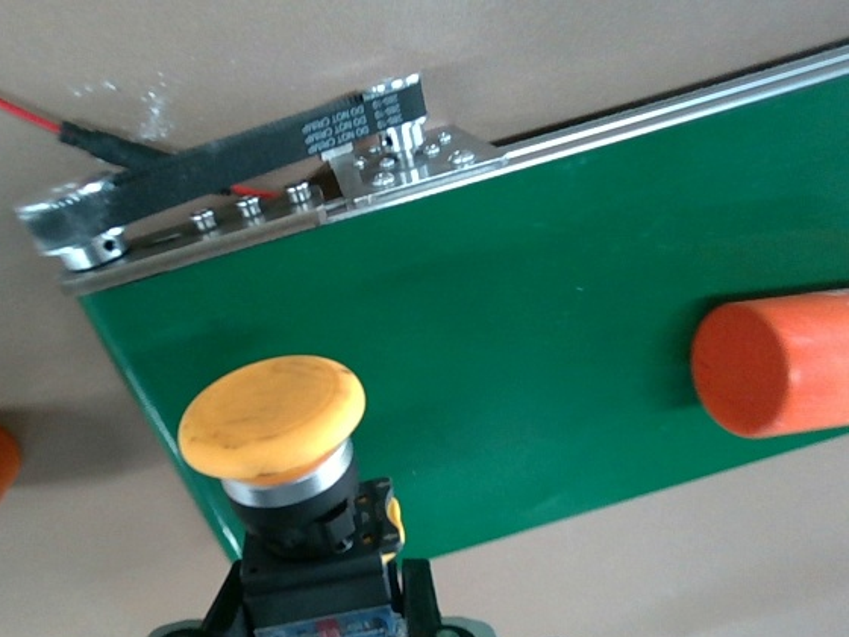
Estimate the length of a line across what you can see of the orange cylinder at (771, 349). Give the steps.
Real span ≈ 4.4 cm
Edge pixels: (766, 300), (782, 434)
Span in pixels = √((782 − 766)² + (434 − 300)²) = 135 px
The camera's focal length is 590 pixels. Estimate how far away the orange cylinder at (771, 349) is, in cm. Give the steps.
Distance from the camera = focal length × real span / span in pixels = 590 × 4.4 / 135 = 19.2 cm
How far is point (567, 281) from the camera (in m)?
0.19
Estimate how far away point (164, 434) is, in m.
0.20
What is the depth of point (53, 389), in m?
0.26
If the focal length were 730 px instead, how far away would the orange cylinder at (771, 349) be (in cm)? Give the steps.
Distance from the camera = focal length × real span / span in pixels = 730 × 4.4 / 135 = 23.8 cm
